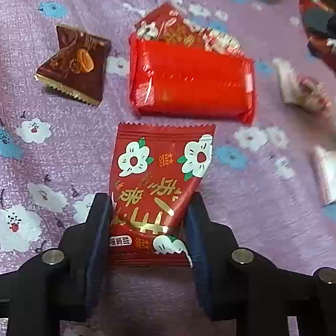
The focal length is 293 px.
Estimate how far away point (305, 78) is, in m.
0.268
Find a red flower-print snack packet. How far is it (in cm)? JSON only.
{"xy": [157, 189], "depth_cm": 11.3}
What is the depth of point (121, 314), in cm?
11.0
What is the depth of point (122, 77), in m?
0.214
